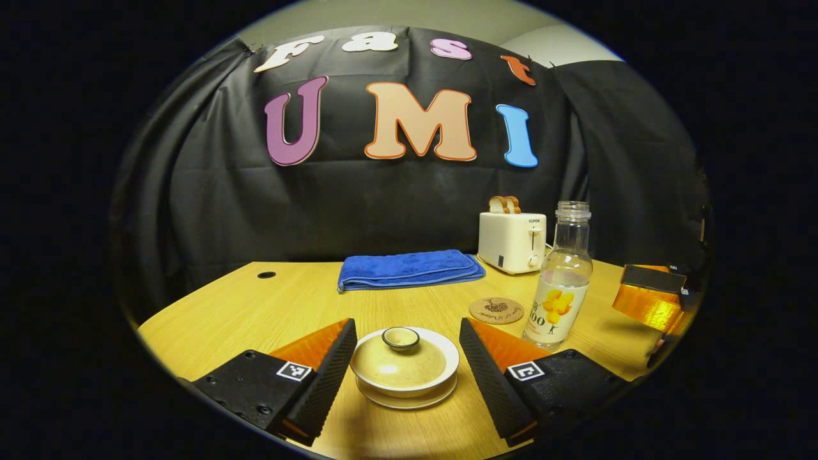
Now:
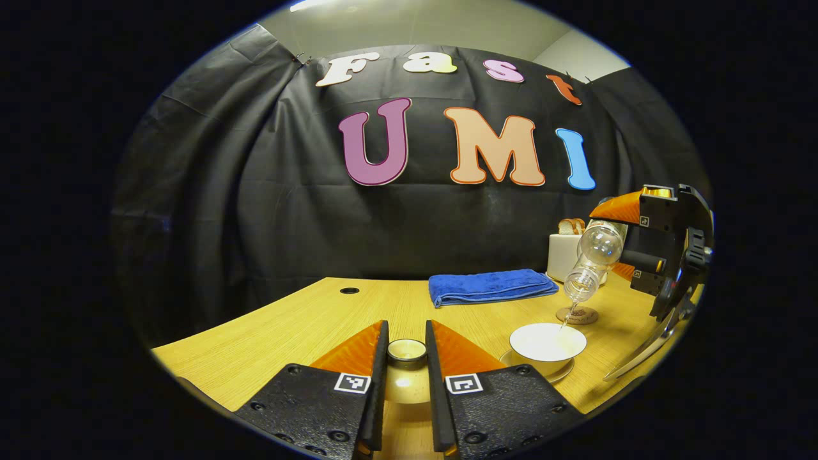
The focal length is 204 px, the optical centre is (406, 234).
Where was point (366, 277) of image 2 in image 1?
[289, 260]
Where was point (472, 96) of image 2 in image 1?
[405, 71]
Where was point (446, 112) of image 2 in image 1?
[369, 87]
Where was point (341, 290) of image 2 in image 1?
[259, 275]
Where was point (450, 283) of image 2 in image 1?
[361, 265]
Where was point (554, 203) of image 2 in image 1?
[487, 180]
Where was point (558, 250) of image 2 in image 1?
[488, 230]
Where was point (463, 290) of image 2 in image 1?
[371, 273]
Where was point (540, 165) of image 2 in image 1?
[471, 140]
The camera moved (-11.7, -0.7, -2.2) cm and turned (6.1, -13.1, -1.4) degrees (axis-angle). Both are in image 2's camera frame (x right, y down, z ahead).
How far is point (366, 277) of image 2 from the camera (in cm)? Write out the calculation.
Match in image 1: (289, 260)
Lens distortion: too large to triangulate
Depth ≈ 66.9 cm
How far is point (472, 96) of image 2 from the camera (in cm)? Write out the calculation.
Match in image 1: (405, 71)
Lens distortion: too large to triangulate
Depth ≈ 58.2 cm
